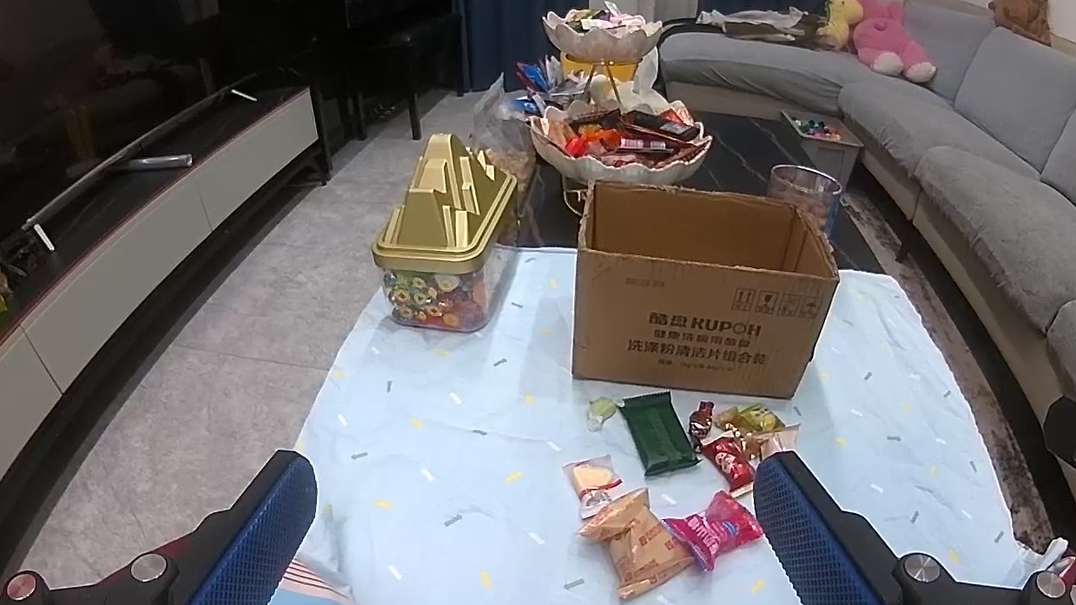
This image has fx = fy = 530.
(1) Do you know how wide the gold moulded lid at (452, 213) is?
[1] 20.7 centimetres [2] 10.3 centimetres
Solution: [2]
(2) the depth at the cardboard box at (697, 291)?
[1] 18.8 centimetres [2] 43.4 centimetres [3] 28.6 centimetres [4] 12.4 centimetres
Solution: [2]
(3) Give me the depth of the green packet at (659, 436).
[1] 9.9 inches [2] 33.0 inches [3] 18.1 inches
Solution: [3]
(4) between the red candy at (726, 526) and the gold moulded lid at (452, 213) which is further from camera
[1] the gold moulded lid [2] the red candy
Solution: [1]
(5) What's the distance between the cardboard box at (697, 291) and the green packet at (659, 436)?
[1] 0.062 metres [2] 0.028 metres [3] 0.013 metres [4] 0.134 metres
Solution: [4]
